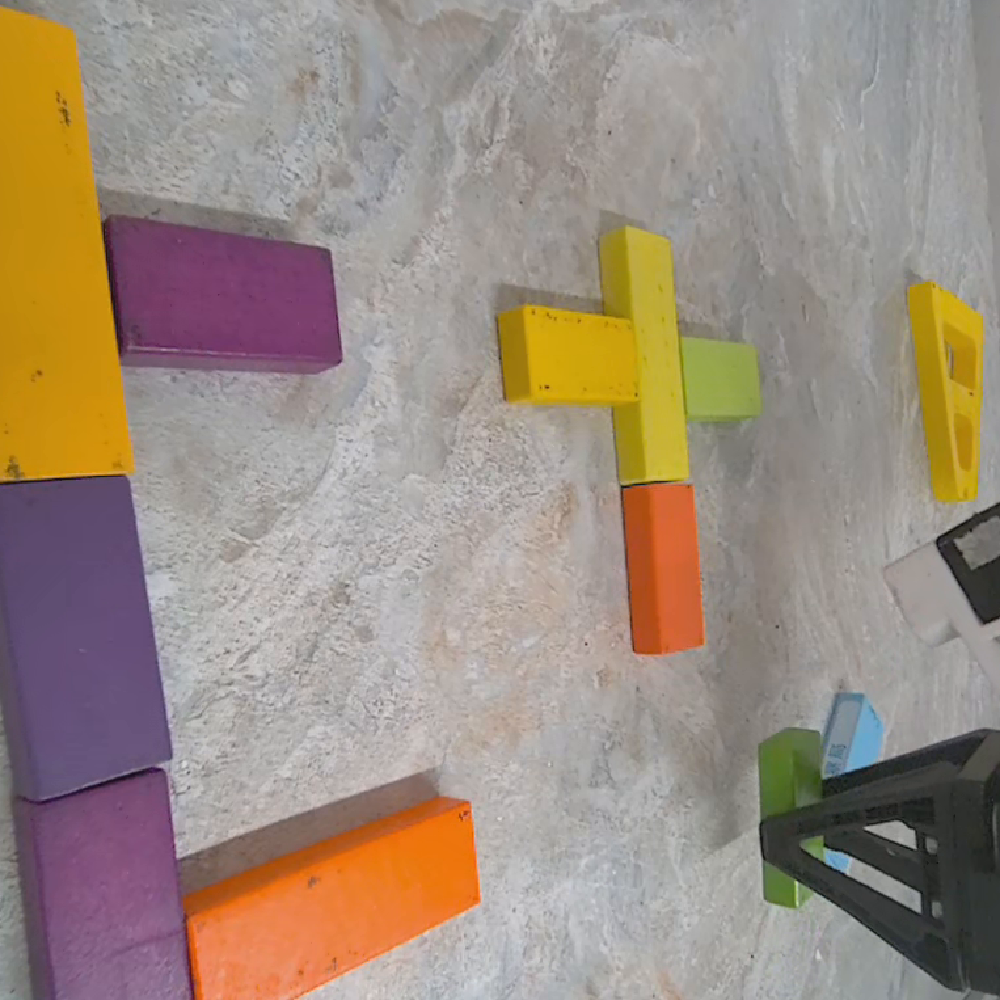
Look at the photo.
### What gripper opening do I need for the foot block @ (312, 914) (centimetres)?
Measured across, the foot block @ (312, 914) comes to 3.2 cm.

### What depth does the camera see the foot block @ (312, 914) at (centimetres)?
The camera depth at the foot block @ (312, 914) is 21.5 cm.

